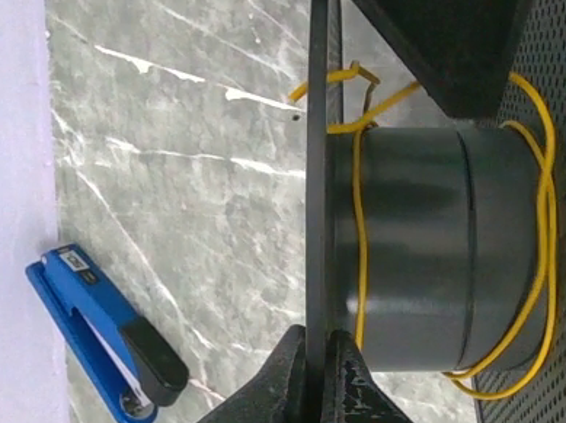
To centre the blue stapler at (136, 369) in the photo, should the blue stapler at (136, 369) be slid left or right, as seen from the camera?
=> right
Sorting detections by x descending, would the blue stapler at (136, 369) come after or before an object sitting exactly at the image centre?
=> after
